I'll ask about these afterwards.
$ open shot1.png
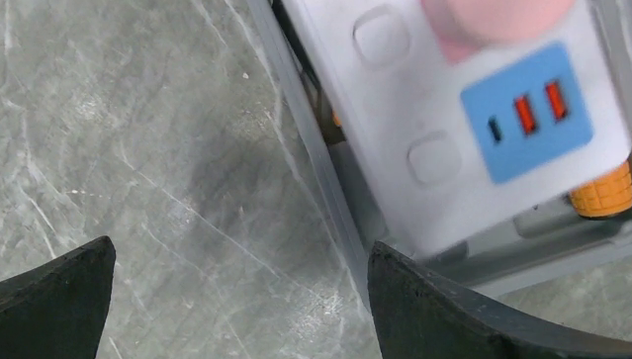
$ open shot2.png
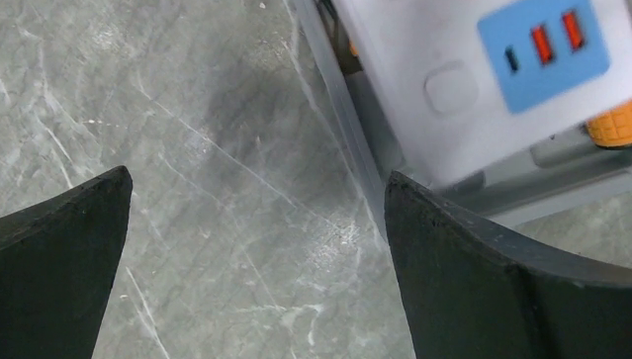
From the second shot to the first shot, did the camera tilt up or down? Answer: up
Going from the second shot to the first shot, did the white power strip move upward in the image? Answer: no
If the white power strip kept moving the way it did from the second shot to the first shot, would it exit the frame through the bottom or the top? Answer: the bottom
